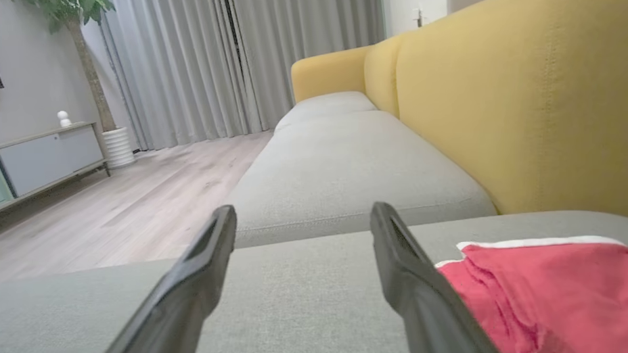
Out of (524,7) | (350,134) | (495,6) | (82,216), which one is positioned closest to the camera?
(524,7)

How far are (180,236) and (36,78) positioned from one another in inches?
90.68

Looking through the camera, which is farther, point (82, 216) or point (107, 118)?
point (107, 118)

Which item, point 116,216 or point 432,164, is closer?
point 432,164

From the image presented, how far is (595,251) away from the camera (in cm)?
27.2

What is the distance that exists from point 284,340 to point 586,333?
210mm

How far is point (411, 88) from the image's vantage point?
127.2 cm

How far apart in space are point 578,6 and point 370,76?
5.971ft

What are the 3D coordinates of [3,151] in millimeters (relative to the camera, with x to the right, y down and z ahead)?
(-1877, -152, 1888)

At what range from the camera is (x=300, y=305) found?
12.52 inches

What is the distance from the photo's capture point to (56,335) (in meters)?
0.33

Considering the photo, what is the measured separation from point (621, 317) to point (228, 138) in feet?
11.75

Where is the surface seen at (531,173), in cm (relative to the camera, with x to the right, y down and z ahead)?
(35.5, -0.5, 55.6)

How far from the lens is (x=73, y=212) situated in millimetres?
2007

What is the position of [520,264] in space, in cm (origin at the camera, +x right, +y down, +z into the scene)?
(16.4, 7.1, 26.9)

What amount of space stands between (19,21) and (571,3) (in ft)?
11.54

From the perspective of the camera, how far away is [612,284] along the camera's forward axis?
0.25 m

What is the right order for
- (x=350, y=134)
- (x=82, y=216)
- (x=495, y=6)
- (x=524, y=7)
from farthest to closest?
(x=82, y=216) > (x=350, y=134) > (x=495, y=6) > (x=524, y=7)

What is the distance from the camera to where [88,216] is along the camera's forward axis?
1880mm

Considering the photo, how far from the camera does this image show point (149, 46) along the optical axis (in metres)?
3.49

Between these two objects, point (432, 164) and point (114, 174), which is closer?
point (432, 164)

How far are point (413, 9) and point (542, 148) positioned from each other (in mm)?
1987

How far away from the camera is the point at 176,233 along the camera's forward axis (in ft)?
4.77
